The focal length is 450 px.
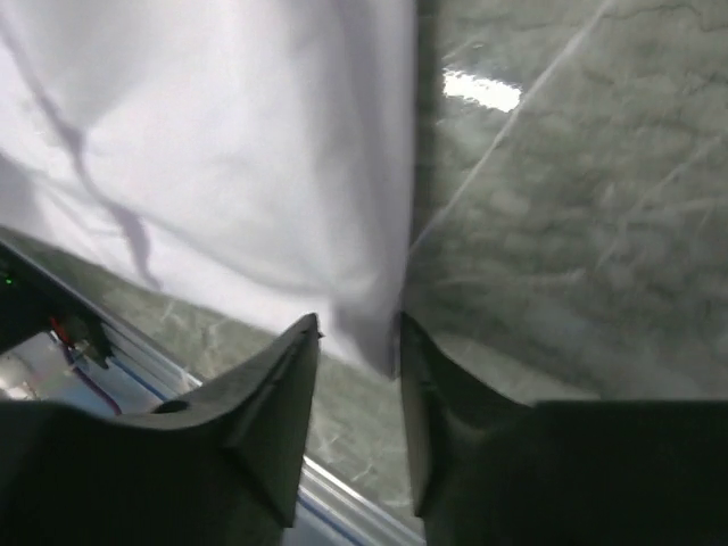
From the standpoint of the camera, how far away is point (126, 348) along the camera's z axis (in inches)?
14.60

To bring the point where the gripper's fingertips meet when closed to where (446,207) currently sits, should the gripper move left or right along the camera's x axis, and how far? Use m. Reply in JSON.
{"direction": "right", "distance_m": 0.027}

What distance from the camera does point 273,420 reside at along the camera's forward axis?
91 mm

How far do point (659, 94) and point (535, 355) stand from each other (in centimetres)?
8.0

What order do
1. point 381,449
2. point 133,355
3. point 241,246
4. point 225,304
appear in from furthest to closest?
point 133,355 > point 381,449 > point 225,304 > point 241,246

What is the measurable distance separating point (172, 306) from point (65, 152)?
132mm

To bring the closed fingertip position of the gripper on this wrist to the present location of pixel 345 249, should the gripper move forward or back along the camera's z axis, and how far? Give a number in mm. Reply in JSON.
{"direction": "back", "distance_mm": 23}

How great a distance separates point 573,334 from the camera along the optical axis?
0.419 feet

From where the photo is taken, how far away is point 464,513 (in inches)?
2.41

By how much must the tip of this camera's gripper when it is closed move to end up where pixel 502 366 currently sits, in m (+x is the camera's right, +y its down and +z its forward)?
(0.049, 0.014, 0.000)

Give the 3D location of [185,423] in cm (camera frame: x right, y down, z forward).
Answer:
(-2.6, 2.1, 6.1)

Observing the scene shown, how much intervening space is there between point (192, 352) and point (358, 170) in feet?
0.754

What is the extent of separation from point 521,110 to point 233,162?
77 millimetres

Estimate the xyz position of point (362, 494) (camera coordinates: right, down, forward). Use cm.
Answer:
(-0.6, 13.3, 26.4)

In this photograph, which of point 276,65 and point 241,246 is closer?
point 276,65

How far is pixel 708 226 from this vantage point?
3.75 inches

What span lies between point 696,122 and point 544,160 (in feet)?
0.100

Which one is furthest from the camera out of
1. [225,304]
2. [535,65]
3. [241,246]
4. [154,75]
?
[225,304]

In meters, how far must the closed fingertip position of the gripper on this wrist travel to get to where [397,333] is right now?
0.016

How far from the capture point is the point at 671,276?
0.343ft

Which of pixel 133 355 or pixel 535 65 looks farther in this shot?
pixel 133 355

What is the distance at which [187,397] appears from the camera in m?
0.082

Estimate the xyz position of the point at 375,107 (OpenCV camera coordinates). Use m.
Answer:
(0.001, -0.039, 0.106)

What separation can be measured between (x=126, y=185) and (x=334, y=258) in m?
0.084

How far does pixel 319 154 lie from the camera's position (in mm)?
110

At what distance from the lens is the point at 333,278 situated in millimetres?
135
